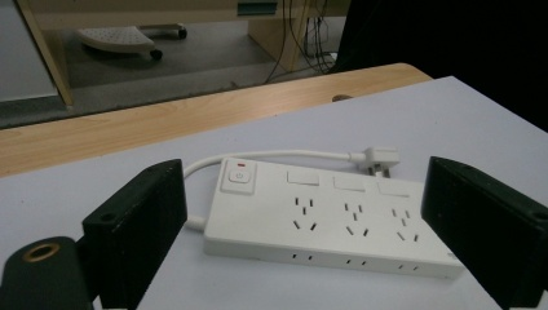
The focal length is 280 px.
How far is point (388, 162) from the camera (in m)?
0.288
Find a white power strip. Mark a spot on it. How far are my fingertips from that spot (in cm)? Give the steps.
Where the fingertips would meet: pixel (299, 171), depth ≈ 11.2 cm
White power strip: pixel (295, 215), depth ≈ 22.9 cm
Forward = object depth − fingertip depth = 22.9 − 11.2 = 11.7 cm
Right of the fingertips ≈ 0.8 cm
Down from the fingertips ≈ 4.3 cm
Straight-line distance = √(forward² + right² + down²) = √(11.7² + 0.8² + 4.3²) = 12.5 cm
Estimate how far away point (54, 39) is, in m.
1.325
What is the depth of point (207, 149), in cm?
30.2
